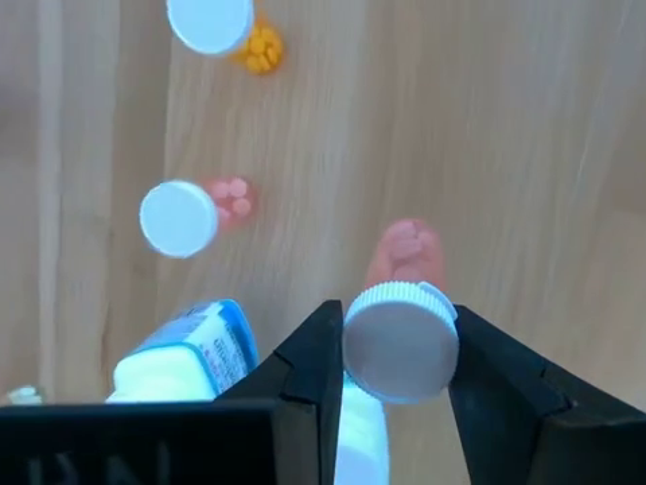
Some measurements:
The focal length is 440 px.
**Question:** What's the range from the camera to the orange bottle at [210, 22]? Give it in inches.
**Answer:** 5.6 inches

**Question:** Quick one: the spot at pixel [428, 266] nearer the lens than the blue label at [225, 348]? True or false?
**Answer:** true

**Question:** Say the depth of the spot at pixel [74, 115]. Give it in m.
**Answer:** 0.267 meters

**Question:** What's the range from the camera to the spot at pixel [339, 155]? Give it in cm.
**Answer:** 20.9 centimeters

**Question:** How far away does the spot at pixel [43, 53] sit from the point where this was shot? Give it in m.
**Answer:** 0.261 meters

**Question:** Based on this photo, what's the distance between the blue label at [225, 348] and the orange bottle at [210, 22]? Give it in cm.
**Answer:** 13.2 centimeters

